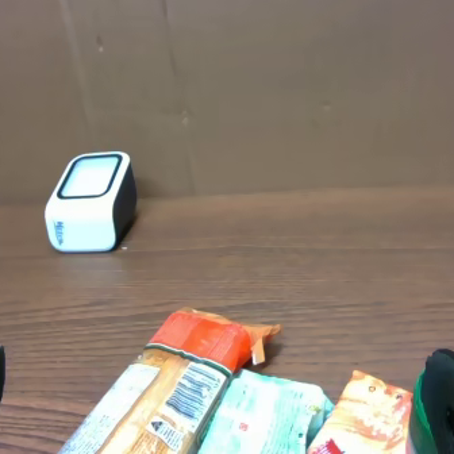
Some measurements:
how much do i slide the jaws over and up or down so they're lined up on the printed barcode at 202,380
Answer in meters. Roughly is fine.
left by 0.01 / down by 0.15
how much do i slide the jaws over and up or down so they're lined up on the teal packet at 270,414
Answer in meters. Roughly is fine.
right by 0.03 / down by 0.16
